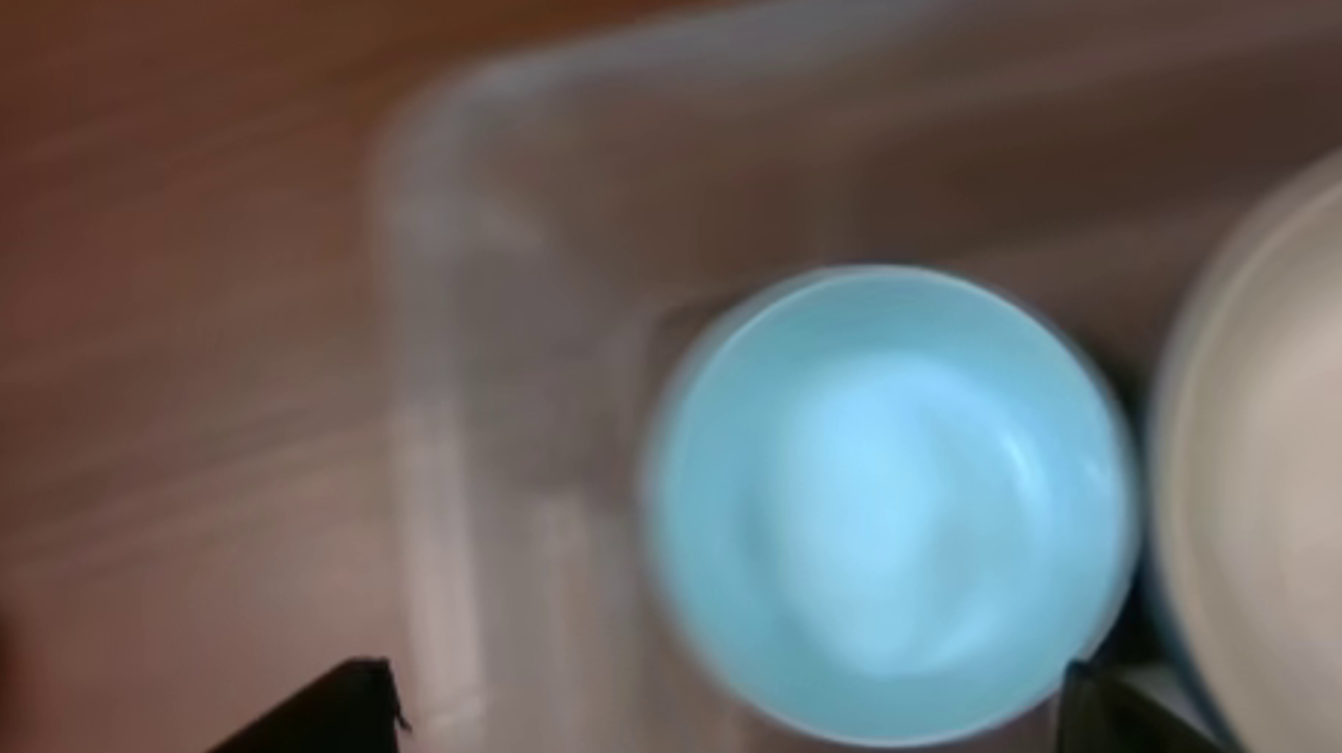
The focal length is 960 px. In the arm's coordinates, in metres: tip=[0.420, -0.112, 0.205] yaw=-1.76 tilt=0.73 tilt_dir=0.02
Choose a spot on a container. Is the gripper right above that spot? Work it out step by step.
Container: at (1013, 113)
Going straight down, the gripper lands at: (843, 647)
Error right in the image ≈ 0.051 m
Error up in the image ≈ 0.143 m
Image right, in the arm's axes = (cos(yaw), sin(yaw)) = (cos(-1.76), sin(-1.76)) = (-0.188, -0.982)
Image up, in the arm's axes = (-sin(yaw), cos(yaw)) = (0.982, -0.188)
Move = error right × image right + error up × image up = 0.051 × (-0.188, -0.982) + 0.143 × (0.982, -0.188) = (0.131, -0.077) m
New position = tip + move = (0.420, -0.112) + (0.131, -0.077) = (0.551, -0.189) m
Distance to move = √(0.131² + (-0.077)²) = 0.152 m
Lined up (within 0.02 m)? 0.152 ≥ 0.02, so no
